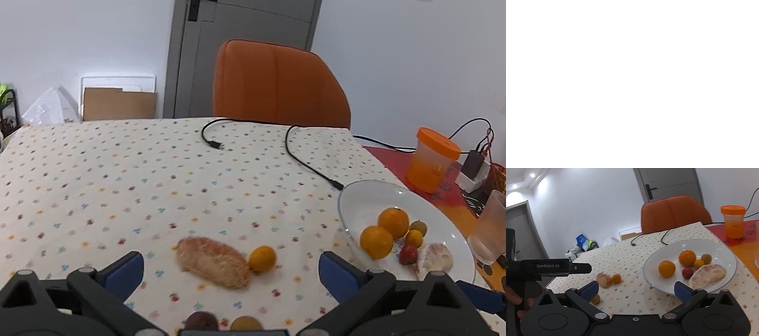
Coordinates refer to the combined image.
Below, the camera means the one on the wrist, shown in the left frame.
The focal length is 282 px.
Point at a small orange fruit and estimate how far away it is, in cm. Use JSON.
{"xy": [263, 258], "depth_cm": 24.8}
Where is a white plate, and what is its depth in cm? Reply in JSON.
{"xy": [353, 196], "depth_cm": 33.4}
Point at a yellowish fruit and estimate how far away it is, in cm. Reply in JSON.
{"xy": [245, 323], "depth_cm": 18.6}
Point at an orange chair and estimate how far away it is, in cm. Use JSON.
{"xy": [279, 87], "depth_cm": 72.4}
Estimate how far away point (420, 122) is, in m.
0.911
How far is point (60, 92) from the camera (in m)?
1.293
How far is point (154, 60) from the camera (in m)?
1.495
